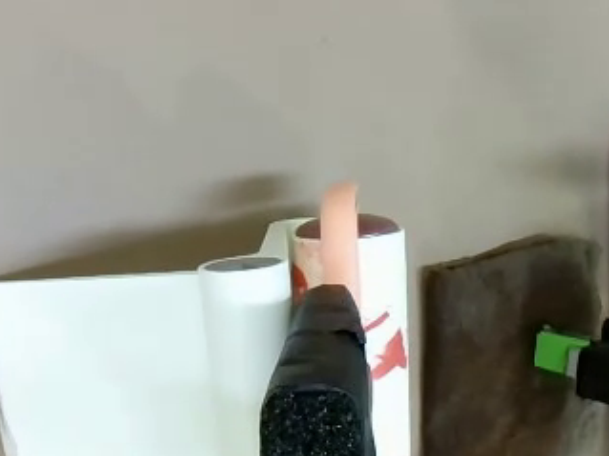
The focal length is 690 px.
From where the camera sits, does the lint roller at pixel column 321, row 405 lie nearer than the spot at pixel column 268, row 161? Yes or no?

Yes.

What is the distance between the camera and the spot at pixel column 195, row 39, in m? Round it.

0.27 metres.

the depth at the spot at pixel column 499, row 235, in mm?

389 millimetres.

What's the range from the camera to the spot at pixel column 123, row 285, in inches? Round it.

8 inches.

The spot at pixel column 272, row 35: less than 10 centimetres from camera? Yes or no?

No.

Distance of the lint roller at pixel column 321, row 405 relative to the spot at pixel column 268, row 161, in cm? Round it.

18 centimetres.

